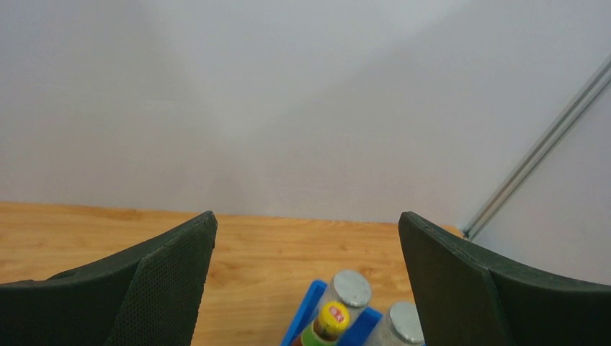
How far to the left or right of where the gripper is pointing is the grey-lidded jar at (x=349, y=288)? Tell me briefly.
For the grey-lidded jar at (x=349, y=288): 5.1 cm to the right.
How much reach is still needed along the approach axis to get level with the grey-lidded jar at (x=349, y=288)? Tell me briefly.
Still 7.2 cm.
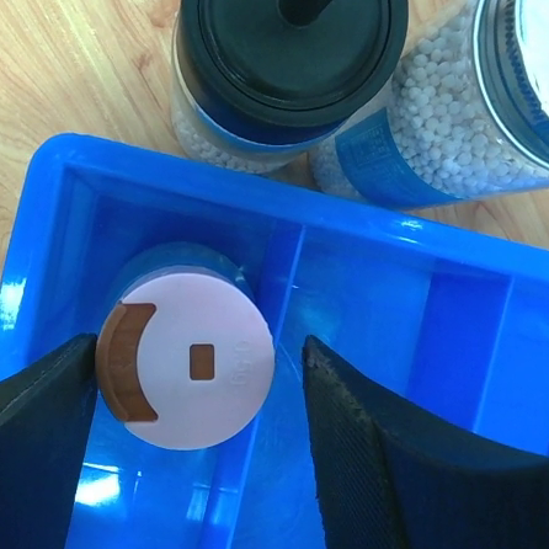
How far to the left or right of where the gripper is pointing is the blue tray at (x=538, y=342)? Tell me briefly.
For the blue tray at (x=538, y=342): 16.7 cm to the right.
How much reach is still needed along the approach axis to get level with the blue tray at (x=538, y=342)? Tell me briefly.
Still 6.4 cm.
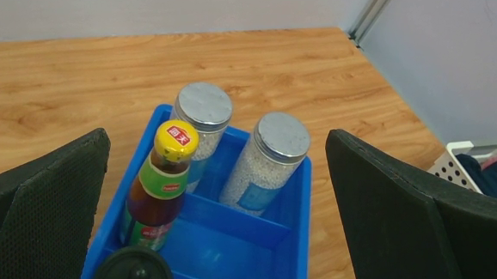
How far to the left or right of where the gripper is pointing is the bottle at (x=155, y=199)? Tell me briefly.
For the bottle at (x=155, y=199): 5.6 cm to the left.
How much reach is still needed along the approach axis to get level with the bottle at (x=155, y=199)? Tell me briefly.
Still 4.4 cm.
